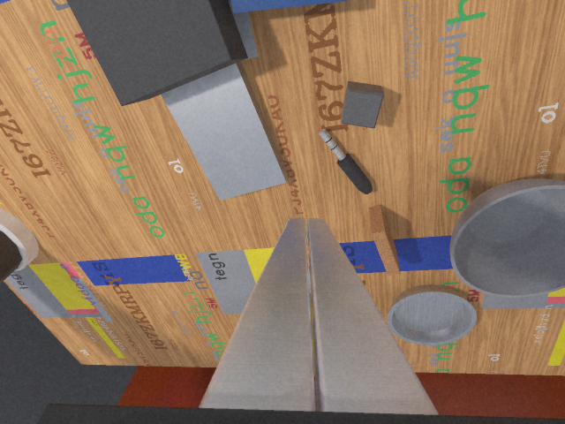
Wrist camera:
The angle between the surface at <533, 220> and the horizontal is 0 degrees.
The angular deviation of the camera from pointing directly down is 36 degrees.
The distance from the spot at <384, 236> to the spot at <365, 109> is 4.0 in.
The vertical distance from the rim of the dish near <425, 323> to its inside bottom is 0.5 in.
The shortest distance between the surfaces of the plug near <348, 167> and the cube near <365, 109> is 0.6 in.
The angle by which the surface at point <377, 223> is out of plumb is 0 degrees.
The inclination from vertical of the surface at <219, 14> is 1 degree.
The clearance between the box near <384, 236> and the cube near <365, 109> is 3.2 in.
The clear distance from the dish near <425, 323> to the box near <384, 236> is 2.2 in.
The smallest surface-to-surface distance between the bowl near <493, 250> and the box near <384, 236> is 1.6 in.
